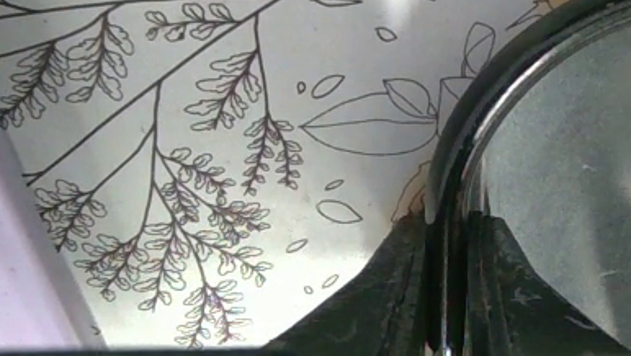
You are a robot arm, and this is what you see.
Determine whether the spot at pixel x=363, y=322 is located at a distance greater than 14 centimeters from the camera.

No

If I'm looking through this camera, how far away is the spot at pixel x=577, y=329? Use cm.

8.0 centimeters

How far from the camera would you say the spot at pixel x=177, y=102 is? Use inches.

5.0 inches

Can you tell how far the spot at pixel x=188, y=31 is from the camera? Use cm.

12.0 centimeters

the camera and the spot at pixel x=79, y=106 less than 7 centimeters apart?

No

